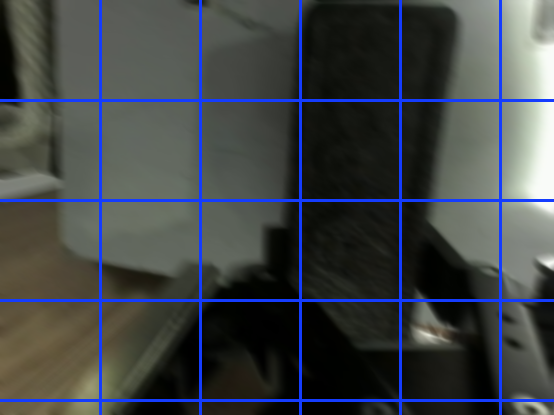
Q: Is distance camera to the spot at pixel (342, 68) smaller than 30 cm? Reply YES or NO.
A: YES.
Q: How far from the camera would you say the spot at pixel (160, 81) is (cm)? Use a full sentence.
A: The spot at pixel (160, 81) is at a depth of 19.9 cm.
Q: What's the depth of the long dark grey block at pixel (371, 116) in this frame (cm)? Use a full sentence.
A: The camera depth at the long dark grey block at pixel (371, 116) is 14.0 cm.
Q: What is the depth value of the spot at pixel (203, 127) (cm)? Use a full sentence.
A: The spot at pixel (203, 127) has a depth from the camera of 20.0 cm.
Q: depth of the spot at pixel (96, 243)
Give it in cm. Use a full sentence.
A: The camera sees the spot at pixel (96, 243) at a depth of 22.8 cm.
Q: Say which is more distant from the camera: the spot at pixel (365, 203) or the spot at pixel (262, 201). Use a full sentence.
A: Checking the spot at pixel (365, 203) against the spot at pixel (262, 201), the farther from the camera turns out to be the spot at pixel (262, 201).
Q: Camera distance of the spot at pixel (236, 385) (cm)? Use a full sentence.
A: The picture puts the spot at pixel (236, 385) at a depth of 55.7 cm.
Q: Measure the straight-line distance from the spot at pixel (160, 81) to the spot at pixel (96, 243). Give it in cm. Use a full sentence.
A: As the crow flies, the spot at pixel (160, 81) to the spot at pixel (96, 243) is 9.4 cm.
